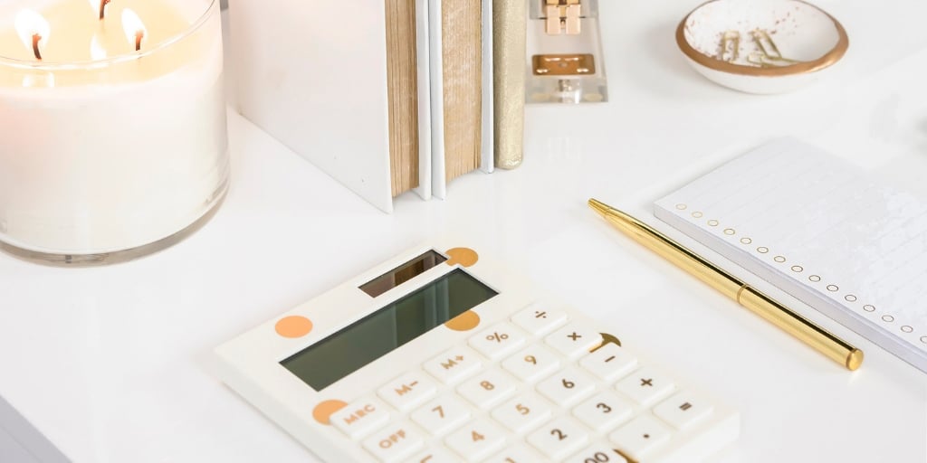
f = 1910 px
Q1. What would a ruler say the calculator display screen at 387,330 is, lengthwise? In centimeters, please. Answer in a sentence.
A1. From one end to the other, the calculator display screen at 387,330 is roughly 8 centimeters.

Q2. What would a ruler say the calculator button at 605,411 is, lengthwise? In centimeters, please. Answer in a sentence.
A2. From one end to the other, the calculator button at 605,411 is roughly 2 centimeters.

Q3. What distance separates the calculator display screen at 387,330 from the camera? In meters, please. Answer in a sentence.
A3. The camera is separated from the calculator display screen at 387,330 by 0.69 meters.

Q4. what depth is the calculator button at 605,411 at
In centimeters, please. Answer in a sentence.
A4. Relative to the camera, the calculator button at 605,411 sits at a depth of 65 centimeters.

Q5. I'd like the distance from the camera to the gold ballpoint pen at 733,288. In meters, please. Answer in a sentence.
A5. In camera coordinates, the gold ballpoint pen at 733,288 has a depth of 0.72 meters.

